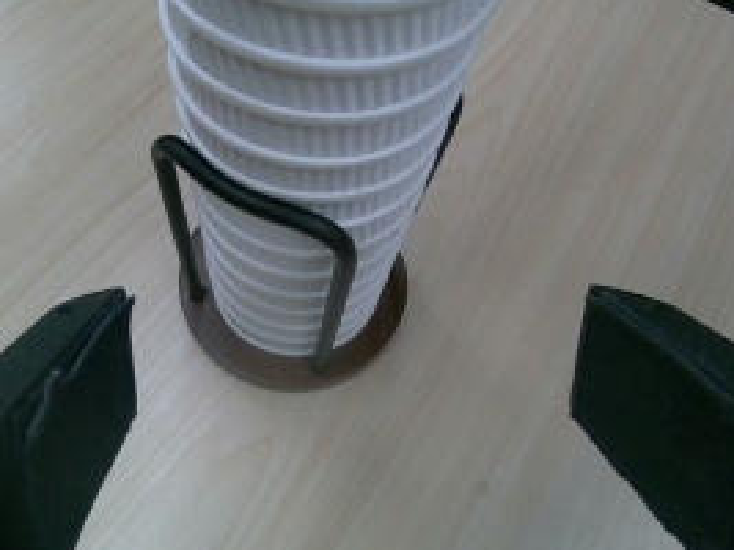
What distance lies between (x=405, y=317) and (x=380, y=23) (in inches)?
7.63

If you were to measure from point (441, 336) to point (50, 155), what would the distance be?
223mm

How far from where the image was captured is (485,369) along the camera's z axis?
0.289 meters

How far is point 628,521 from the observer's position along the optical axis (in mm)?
268

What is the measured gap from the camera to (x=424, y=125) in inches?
5.90

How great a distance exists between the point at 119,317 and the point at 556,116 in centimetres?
34.3

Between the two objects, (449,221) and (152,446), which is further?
(449,221)

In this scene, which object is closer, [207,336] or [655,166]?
[207,336]

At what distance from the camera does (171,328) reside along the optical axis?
269mm

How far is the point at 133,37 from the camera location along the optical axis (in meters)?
0.349

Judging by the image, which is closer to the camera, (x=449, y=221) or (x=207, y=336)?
(x=207, y=336)

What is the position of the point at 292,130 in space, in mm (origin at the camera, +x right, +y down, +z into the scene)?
(-17, -33, 135)

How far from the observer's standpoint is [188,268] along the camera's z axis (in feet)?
0.781

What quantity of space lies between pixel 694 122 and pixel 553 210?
0.421 ft

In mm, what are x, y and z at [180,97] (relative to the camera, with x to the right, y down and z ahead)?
(-48, -46, 150)

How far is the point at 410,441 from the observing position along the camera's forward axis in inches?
10.47

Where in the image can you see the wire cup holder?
(292, 284)

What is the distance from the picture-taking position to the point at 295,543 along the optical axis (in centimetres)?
23.7
